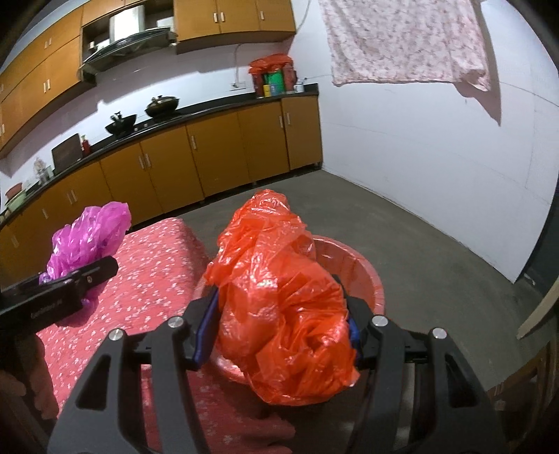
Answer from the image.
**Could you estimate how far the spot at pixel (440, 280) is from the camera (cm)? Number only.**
76.6

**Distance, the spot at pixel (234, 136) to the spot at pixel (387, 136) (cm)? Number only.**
112.8

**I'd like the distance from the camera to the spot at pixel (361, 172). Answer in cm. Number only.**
157.4

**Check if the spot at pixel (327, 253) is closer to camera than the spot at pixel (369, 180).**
Yes

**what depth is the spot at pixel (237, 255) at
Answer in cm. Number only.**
9.6

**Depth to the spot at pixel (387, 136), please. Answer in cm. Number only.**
118.9

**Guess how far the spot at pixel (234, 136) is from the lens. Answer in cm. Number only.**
156.6

